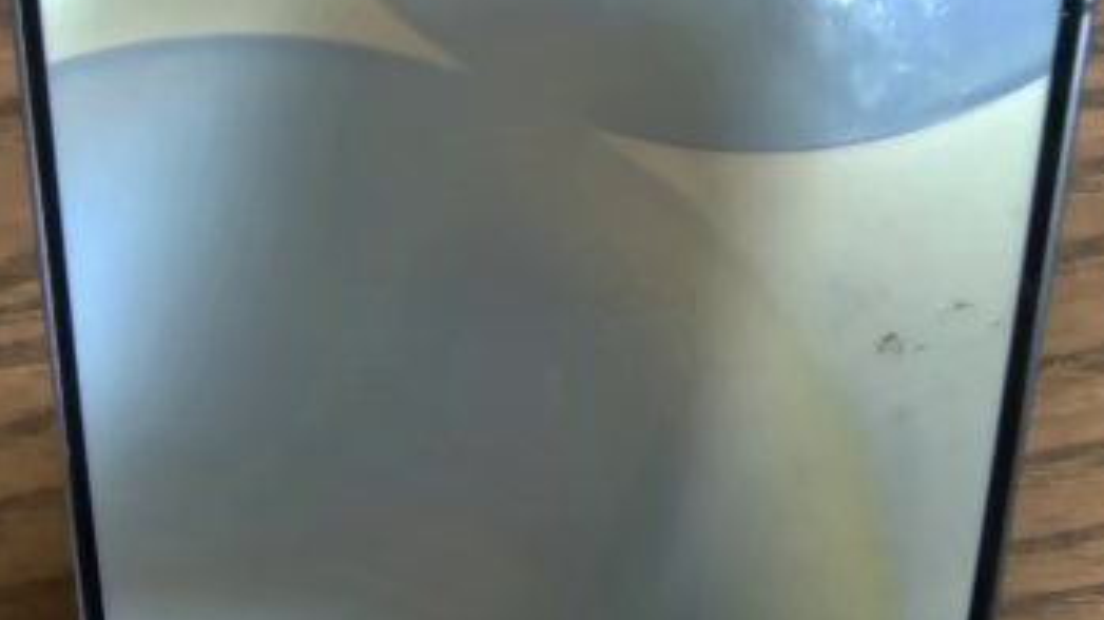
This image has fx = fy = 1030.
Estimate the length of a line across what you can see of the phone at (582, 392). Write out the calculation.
Physical size: about 7.6 cm
Endpoints: (58, 392), (1026, 392)
Size in pixels = 1026 - 58 = 968 px
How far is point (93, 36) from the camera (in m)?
0.071
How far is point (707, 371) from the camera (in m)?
0.078
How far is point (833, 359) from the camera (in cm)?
7.8
